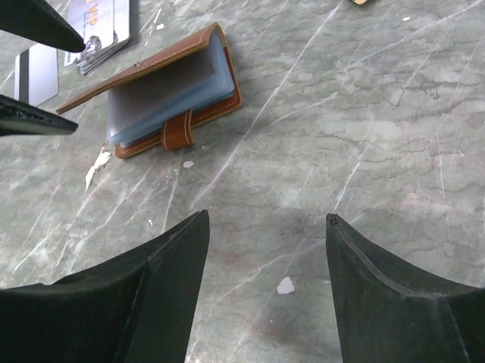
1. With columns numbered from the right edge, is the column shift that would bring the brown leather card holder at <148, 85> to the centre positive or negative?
negative
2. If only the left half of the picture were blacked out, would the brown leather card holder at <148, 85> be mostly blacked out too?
yes
